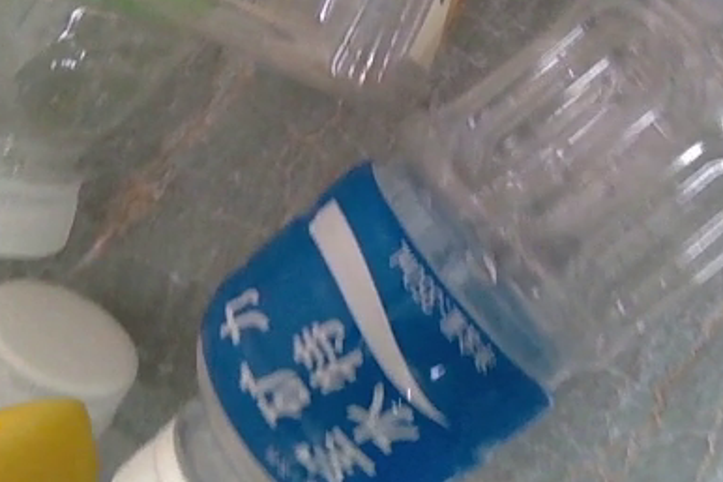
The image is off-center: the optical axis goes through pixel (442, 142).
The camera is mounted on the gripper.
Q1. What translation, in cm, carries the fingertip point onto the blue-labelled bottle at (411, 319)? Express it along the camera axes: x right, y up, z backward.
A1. (-0.6, 0.5, -3.0)

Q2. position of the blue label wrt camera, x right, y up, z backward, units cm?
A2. (-1.4, -4.0, -12.4)

